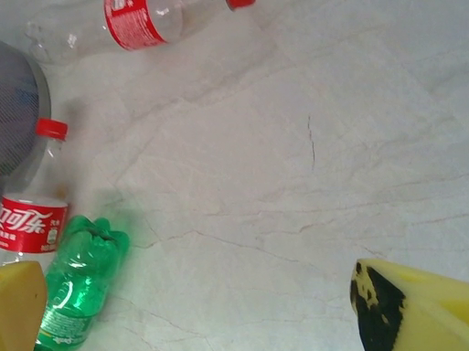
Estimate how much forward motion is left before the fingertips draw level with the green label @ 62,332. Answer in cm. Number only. 12.9
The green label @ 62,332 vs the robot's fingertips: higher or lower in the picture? lower
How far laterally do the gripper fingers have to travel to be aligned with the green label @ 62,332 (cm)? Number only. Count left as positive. 11.0
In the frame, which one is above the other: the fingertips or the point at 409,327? the fingertips
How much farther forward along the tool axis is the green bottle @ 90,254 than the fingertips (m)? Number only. 0.158
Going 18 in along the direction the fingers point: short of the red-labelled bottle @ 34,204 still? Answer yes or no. no
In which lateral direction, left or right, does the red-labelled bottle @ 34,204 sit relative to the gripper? left
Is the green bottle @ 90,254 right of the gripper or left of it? left
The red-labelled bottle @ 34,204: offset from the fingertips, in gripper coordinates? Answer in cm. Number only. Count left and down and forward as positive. (15.0, 12.7, 20.7)
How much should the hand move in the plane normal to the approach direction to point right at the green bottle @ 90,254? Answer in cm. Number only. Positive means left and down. (8.6, 14.2)
